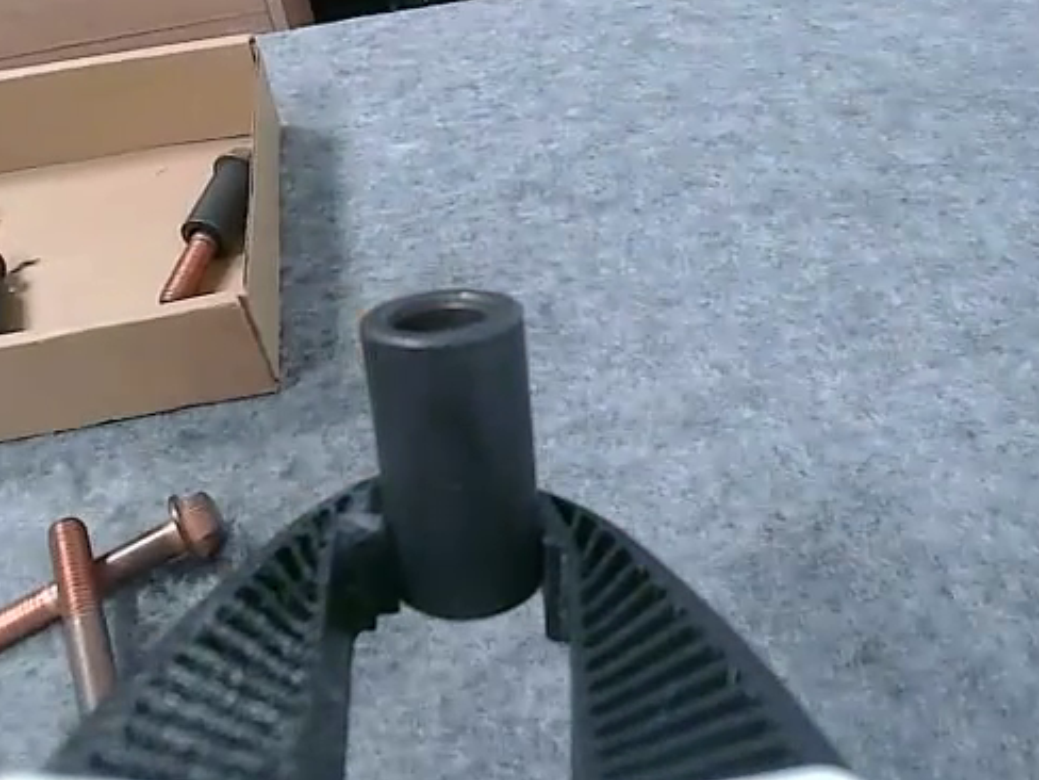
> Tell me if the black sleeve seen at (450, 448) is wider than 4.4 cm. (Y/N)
N.
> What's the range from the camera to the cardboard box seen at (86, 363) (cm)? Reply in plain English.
The estimated depth of the cardboard box seen at (86, 363) from the camera is 27.1 cm.
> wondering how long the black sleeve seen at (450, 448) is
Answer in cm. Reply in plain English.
The estimated length of the black sleeve seen at (450, 448) is 4.2 cm.
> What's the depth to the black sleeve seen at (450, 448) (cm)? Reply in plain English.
The depth of the black sleeve seen at (450, 448) is 11.6 cm.
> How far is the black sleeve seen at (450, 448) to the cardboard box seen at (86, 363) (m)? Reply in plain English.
The Euclidean distance from the black sleeve seen at (450, 448) to the cardboard box seen at (86, 363) measures 0.191 m.
